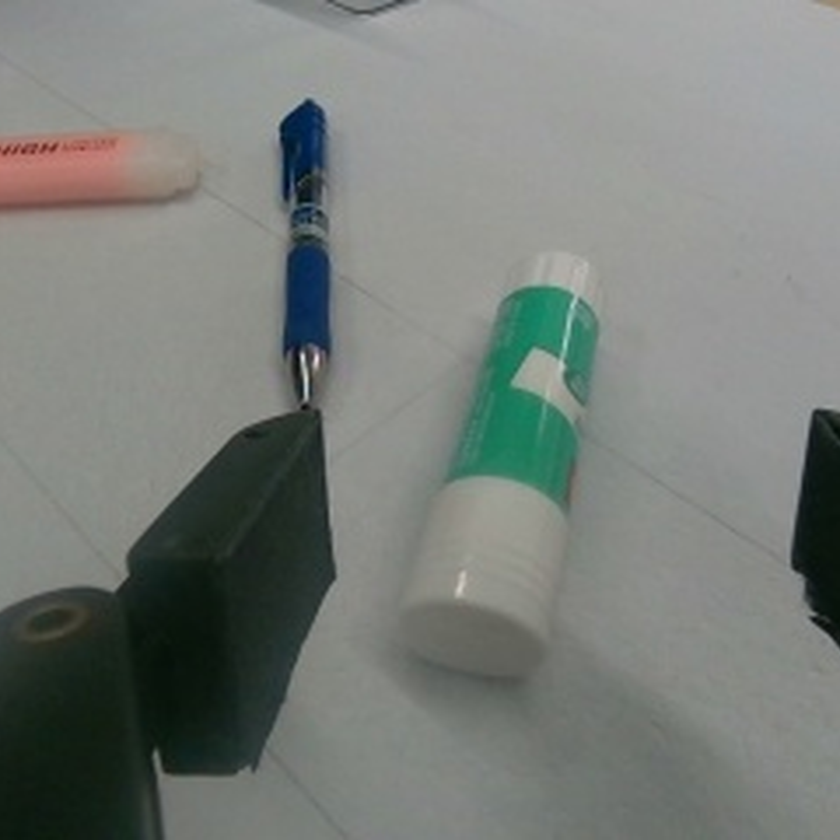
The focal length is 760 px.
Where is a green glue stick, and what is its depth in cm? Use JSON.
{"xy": [484, 579], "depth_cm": 12.2}
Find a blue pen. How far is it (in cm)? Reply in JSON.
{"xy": [302, 127], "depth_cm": 24.9}
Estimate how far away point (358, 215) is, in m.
0.233
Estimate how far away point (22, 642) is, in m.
0.063
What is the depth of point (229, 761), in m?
0.071
